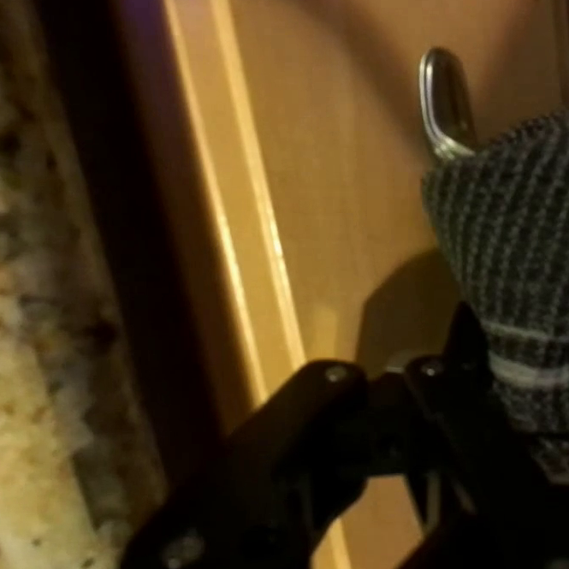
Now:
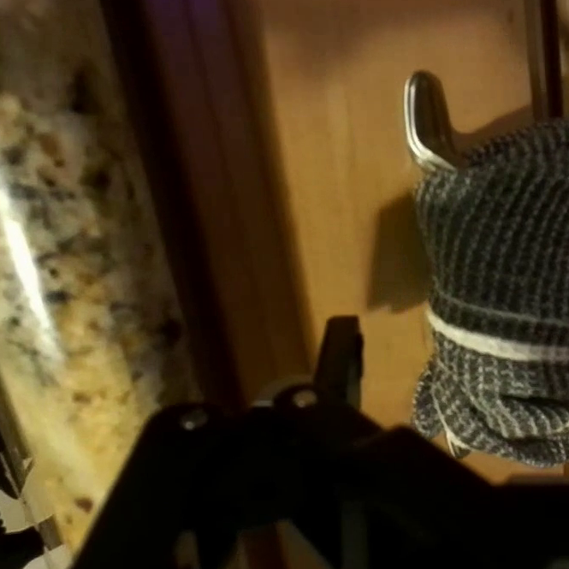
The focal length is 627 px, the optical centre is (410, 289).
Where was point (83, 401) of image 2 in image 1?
out of view
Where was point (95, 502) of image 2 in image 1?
[3, 547]
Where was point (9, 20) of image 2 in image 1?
out of view
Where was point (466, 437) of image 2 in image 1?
hidden
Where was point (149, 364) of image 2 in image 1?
[72, 373]
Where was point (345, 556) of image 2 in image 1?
on the gripper
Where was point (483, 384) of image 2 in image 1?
hidden
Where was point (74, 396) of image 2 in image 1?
out of view
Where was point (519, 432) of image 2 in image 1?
hidden
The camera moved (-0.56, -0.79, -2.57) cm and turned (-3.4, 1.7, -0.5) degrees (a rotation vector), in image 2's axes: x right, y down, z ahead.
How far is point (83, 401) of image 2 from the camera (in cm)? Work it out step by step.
Same point in image 1: out of view, so can't triangulate
Depth by eye: about 12.2 cm
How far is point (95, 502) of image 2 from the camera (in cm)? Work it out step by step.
Same point in image 1: (3, 547)
Lens distortion: small
Corrected for the turn = (3, 547) rotated by (3.4, -1.7, 0.5) degrees = (-17, 505)
Disparity in x = -17 - 95 = -112 px
Pixels from centre = -17 - 410 = -427 px
Depth = (focal length * move right - pixels from centre * move ahead) / disparity = (627 * (-0.56) - (-427) * (-2.57)) / (-112) = (-351.12 - 1097.39) / (-112) = -1448.51 / (-112) = 12.9 cm
